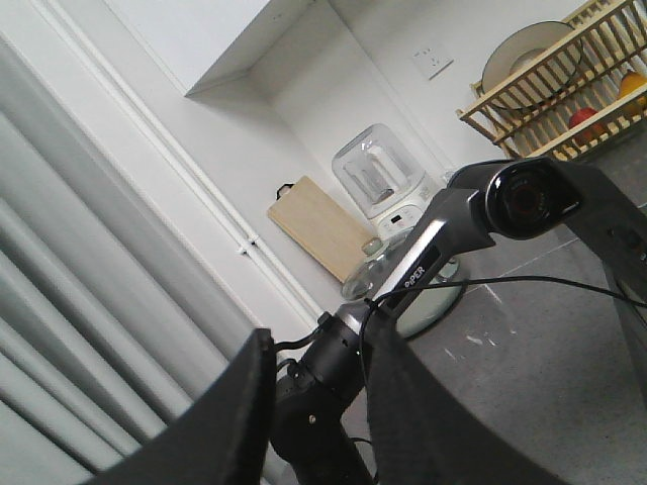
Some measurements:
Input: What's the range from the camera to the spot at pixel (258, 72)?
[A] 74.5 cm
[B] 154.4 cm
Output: [B]
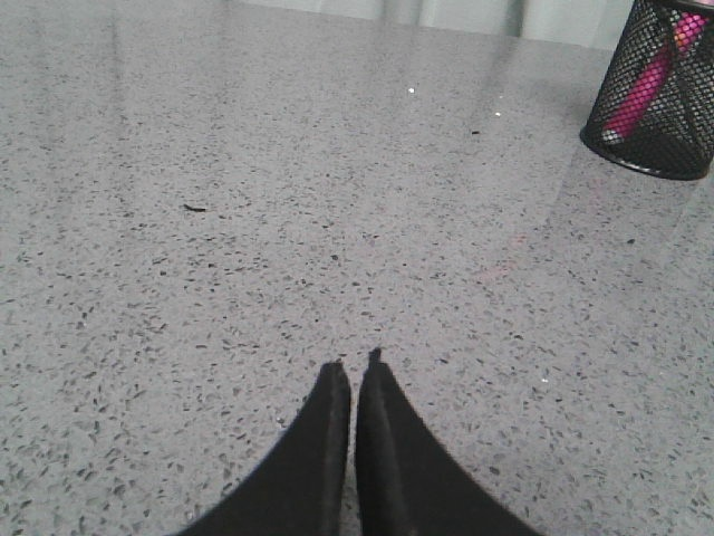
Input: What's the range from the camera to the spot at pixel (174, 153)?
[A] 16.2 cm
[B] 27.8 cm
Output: [B]
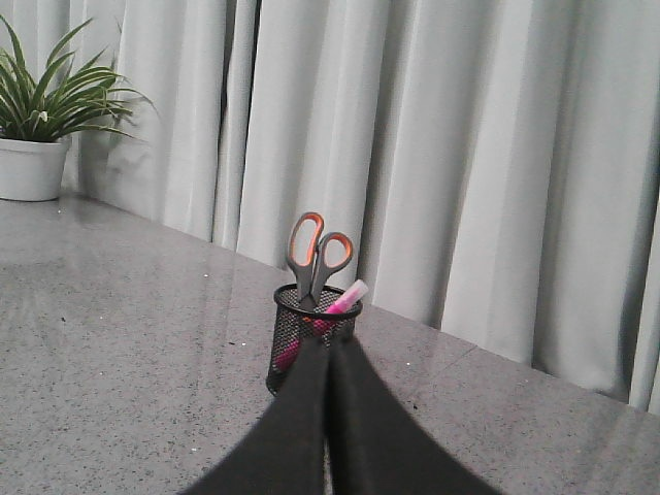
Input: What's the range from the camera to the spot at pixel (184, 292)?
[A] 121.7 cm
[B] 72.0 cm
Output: [B]
